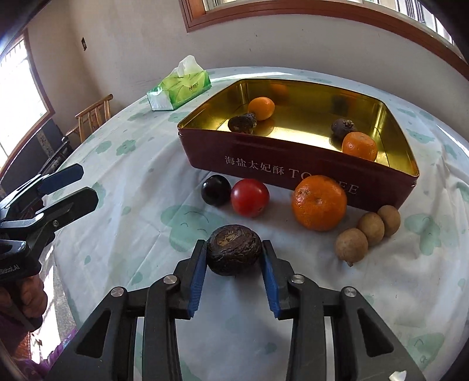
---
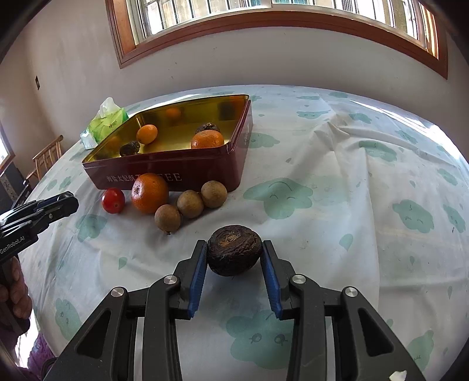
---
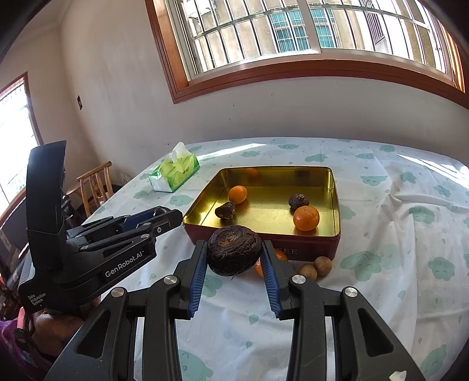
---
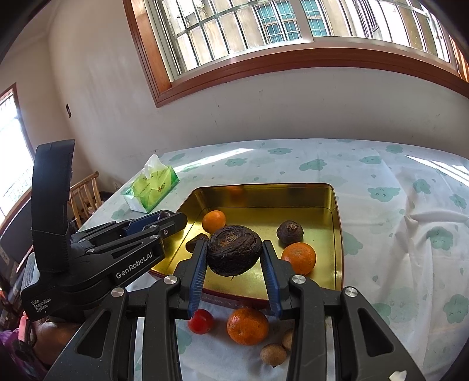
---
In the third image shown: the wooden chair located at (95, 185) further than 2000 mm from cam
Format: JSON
{"answer": false}

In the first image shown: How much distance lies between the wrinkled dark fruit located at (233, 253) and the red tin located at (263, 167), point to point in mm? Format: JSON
{"answer_mm": 82}

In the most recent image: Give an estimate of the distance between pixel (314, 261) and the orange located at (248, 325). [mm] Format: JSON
{"answer_mm": 103}

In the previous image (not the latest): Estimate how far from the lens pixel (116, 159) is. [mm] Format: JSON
{"answer_mm": 1688}

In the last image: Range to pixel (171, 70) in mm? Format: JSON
{"answer_mm": 749}

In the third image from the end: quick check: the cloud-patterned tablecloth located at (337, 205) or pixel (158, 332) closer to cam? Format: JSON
{"answer": "pixel (158, 332)"}

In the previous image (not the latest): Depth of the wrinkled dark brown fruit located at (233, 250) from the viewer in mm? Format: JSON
{"answer_mm": 105}

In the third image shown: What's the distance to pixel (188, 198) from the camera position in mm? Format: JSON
{"answer_mm": 424}

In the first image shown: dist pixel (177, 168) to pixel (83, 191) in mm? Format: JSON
{"answer_mm": 121}

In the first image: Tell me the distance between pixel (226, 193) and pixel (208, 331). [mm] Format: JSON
{"answer_mm": 109}

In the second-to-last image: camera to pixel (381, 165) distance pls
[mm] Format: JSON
{"answer_mm": 328}

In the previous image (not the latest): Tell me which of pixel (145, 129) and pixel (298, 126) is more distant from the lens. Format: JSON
{"answer": "pixel (145, 129)"}

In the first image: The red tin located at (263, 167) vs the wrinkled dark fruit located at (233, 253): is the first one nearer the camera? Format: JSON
{"answer": false}

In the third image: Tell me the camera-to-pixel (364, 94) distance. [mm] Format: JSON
{"answer_mm": 437}

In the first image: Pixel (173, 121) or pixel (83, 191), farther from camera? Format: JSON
{"answer": "pixel (173, 121)"}

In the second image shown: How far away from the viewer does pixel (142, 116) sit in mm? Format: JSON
{"answer_mm": 308}

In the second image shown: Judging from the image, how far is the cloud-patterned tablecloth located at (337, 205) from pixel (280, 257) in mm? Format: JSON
{"answer_mm": 73}

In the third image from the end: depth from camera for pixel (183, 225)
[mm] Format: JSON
{"answer_mm": 156}

